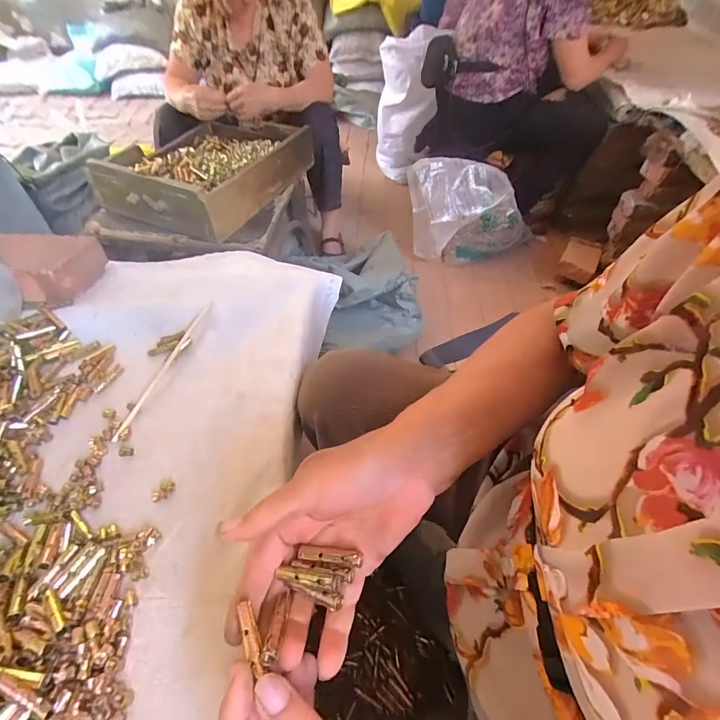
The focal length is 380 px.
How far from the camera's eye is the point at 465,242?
4.581 feet

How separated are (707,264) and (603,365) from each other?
0.069 m

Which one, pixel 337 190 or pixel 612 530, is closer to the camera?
pixel 612 530

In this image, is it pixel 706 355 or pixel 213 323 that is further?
pixel 213 323

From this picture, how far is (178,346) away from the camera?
462 mm

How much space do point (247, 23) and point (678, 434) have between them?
1.373m

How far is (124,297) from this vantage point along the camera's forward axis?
1.683 feet

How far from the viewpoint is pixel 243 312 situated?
461mm

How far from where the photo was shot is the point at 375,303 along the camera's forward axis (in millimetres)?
1169

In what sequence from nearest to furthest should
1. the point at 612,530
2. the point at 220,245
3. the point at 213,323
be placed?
the point at 612,530, the point at 213,323, the point at 220,245

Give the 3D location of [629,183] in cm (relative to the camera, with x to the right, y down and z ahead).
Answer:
(101.2, -66.5, 142.2)

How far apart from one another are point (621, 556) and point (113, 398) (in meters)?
0.473

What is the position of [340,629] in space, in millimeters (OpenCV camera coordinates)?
(-12, 161, 226)

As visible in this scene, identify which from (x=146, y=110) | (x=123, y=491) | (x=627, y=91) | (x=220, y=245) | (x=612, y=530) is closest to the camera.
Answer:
(x=612, y=530)

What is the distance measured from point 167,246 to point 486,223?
3.328ft

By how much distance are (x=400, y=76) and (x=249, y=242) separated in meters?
1.214

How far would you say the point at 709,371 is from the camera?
172 mm

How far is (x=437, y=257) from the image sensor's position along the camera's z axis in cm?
147.5

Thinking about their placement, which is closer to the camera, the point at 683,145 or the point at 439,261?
the point at 683,145

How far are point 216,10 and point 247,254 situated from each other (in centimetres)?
94.1

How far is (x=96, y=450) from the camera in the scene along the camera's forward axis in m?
0.382

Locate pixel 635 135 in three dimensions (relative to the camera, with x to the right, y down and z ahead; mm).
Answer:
(898, -731, 1230)

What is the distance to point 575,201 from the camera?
146.3 cm
